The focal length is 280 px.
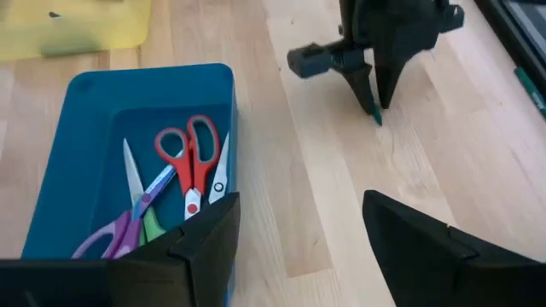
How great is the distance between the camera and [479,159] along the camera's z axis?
0.31 m

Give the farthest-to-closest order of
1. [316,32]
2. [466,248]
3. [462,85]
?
[316,32] > [462,85] > [466,248]

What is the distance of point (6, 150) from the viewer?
13.78 inches

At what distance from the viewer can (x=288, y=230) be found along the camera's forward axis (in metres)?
0.29

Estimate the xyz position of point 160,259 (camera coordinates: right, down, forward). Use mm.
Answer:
(-23, 22, 57)

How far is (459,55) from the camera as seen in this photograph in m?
0.36

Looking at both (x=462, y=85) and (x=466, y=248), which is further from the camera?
(x=462, y=85)

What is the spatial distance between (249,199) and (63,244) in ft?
0.62

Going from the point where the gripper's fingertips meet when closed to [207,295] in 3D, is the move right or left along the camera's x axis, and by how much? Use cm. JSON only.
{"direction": "left", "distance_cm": 2.8}

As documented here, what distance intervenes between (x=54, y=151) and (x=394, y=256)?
31.9cm

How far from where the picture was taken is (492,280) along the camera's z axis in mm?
50

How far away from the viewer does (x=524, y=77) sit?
34.1 cm

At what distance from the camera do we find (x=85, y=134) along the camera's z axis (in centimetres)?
31.2

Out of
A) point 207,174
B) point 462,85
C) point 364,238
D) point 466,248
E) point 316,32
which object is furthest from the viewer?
point 316,32

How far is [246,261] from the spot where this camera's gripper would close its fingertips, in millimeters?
202

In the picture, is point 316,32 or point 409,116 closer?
point 409,116

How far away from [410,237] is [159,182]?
0.28 meters

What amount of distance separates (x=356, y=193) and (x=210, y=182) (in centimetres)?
16.3

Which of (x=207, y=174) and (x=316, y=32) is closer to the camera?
(x=207, y=174)

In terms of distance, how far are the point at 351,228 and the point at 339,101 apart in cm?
15.5

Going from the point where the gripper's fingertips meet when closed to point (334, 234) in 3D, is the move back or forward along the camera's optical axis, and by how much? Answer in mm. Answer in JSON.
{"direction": "forward", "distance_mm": 181}

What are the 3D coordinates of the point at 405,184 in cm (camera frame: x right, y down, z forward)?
(14.6, 3.4, 30.5)

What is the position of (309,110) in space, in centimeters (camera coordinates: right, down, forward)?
(4.4, -5.5, 34.5)

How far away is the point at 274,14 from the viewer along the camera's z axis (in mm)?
406

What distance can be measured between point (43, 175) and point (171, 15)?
11.05 inches

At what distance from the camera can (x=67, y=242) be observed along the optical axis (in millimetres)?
277

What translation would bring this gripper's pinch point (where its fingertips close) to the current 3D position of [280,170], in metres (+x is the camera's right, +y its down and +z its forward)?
(-0.003, 0.000, 0.210)
